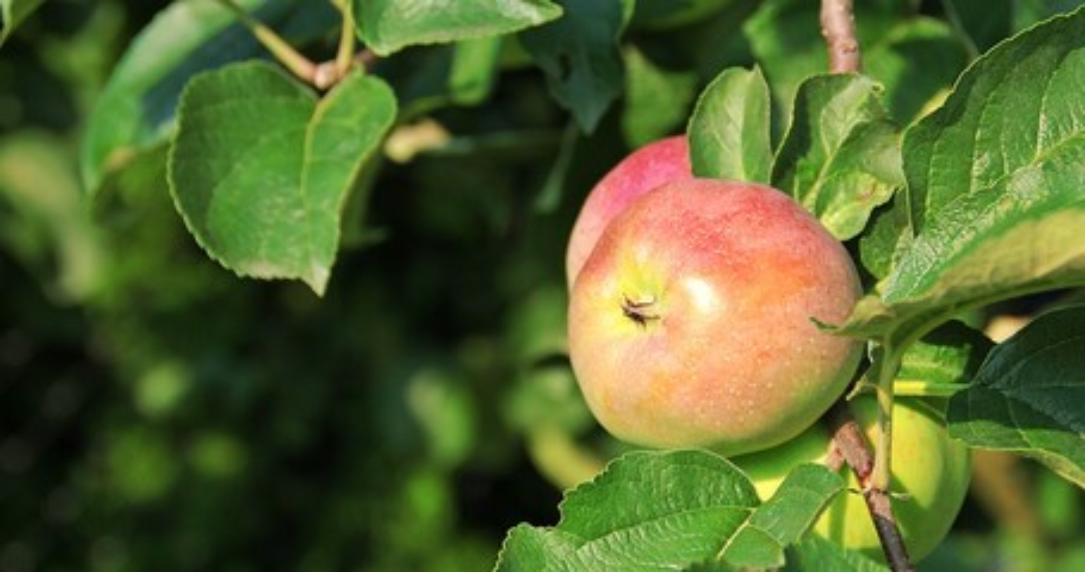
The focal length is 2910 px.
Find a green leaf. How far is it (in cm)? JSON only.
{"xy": [273, 165], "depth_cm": 81.7}
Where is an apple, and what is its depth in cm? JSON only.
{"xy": [711, 318], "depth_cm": 67.5}
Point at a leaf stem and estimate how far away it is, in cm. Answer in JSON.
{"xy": [885, 415], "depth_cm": 67.6}
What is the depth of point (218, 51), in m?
0.924
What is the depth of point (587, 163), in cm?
90.6
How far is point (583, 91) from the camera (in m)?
0.834
